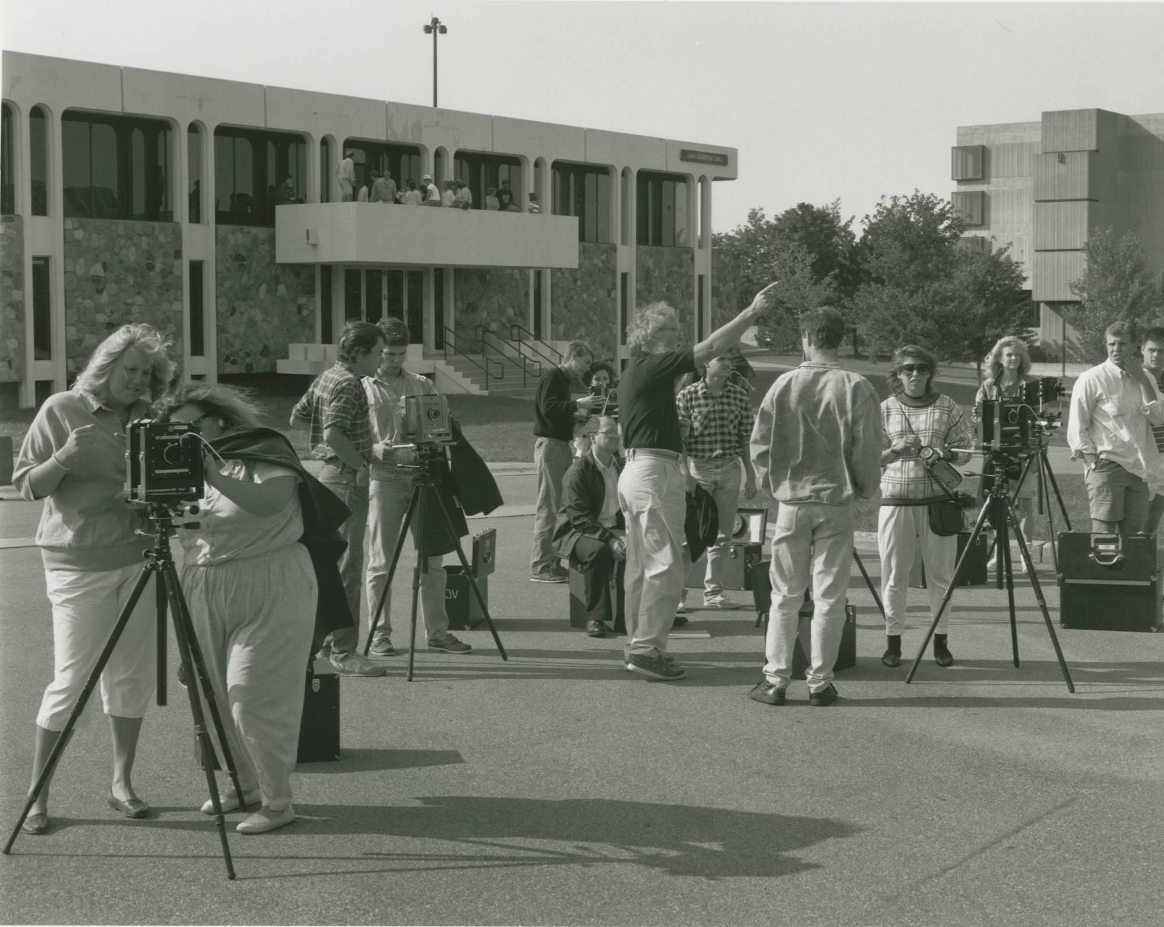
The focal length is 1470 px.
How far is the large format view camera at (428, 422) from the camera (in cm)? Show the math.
Edges: (400, 418), (451, 418)
Physical span ≈ 29.1 cm
Apparent span = 451 - 400 = 51 px
Depth = focal length · physical span / apparent span = 1470 · 29.1 / 51 = 838.8 cm
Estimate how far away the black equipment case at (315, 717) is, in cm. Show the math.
Edges: (318, 673), (318, 762)
Physical span ≈ 39.5 cm
Apparent span = 762 - 673 = 89 px
Depth = focal length · physical span / apparent span = 1470 · 39.5 / 89 = 652.4 cm
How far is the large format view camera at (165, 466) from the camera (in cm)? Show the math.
Edges: (165, 422), (165, 503)
Physical span ≈ 27.8 cm
Apparent span = 503 - 422 = 81 px
Depth = focal length · physical span / apparent span = 1470 · 27.8 / 81 = 504.5 cm
